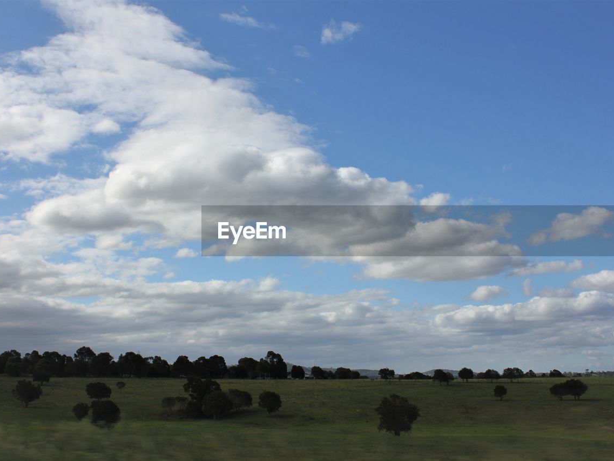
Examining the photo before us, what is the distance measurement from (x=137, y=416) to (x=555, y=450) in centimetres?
5669

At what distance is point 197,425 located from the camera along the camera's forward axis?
236ft

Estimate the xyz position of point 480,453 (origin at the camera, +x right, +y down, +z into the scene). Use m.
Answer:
(10.55, 13.51, 37.37)

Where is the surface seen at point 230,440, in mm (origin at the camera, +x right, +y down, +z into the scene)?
(-5119, 14005, 41071)

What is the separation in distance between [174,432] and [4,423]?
48.0 feet

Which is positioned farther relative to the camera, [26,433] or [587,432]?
[587,432]

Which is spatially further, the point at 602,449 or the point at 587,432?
the point at 587,432

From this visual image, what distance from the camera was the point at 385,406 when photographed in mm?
62298

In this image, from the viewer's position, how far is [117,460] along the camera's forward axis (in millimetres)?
26377

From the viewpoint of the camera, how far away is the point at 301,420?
78.0 metres

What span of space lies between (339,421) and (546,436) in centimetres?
2907

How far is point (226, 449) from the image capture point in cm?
3417

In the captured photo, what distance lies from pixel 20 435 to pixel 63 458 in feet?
31.3

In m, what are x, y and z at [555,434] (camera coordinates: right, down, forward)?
(24.63, 20.17, 60.97)

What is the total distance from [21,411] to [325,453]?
57844mm

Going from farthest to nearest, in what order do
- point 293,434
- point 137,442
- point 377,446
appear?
point 293,434, point 377,446, point 137,442

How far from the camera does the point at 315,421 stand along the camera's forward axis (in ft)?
255

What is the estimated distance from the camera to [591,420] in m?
76.4

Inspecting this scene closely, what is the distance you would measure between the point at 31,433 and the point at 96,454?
11.2 metres

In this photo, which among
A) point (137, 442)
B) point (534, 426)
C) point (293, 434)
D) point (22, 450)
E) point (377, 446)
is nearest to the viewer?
point (22, 450)

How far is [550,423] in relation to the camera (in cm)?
7564

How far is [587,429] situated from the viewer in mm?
67397

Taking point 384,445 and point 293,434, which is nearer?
point 384,445
